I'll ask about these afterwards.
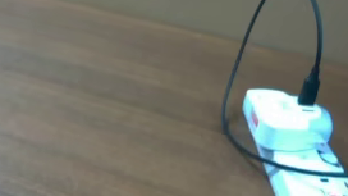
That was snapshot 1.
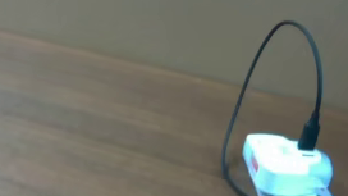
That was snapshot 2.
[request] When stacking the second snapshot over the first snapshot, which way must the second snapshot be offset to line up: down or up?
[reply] up
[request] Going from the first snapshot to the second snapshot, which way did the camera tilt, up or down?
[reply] up
